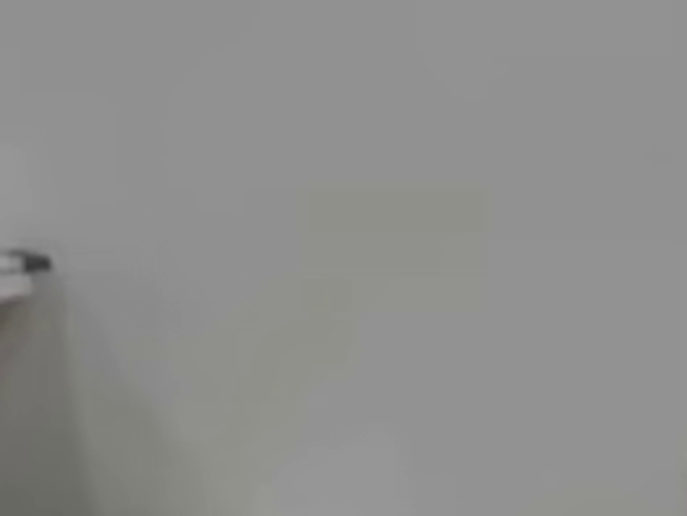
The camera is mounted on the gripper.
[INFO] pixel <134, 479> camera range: 75 cm
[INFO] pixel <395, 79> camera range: 67 cm
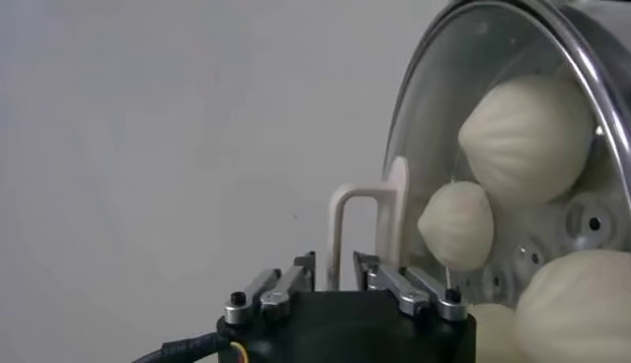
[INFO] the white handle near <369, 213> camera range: 55 cm
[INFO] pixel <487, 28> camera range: 20 cm
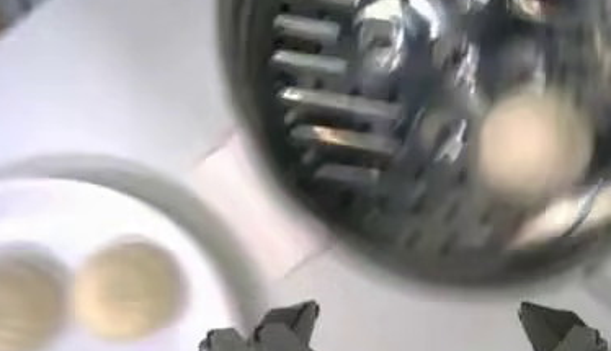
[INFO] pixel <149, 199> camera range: 50 cm
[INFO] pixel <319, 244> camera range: 50 cm
